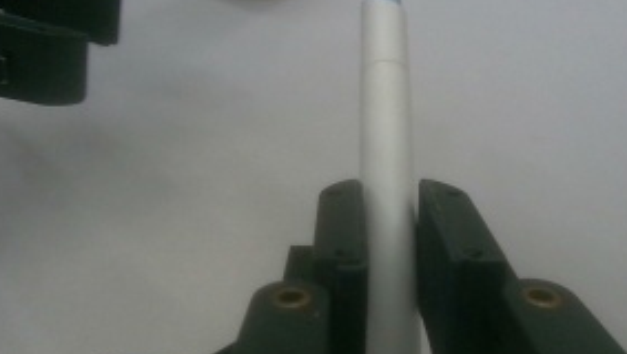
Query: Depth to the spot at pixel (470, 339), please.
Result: 7.0 cm.
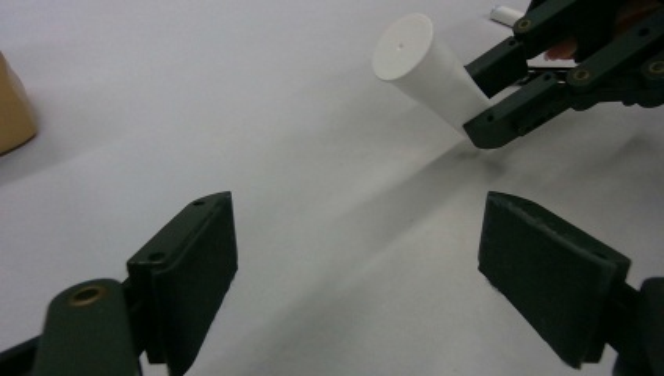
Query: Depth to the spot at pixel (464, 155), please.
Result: 20.6 cm.
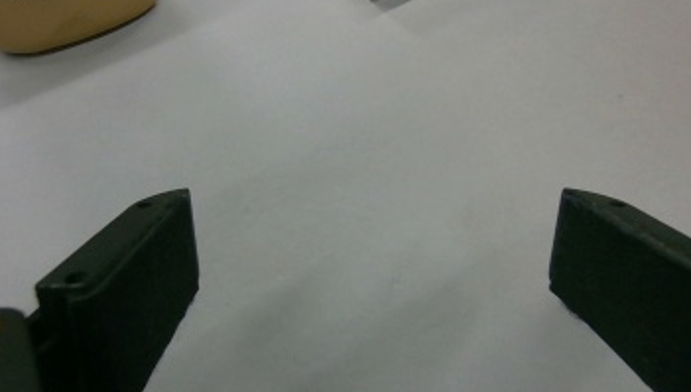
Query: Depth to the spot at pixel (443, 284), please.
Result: 12.9 cm.
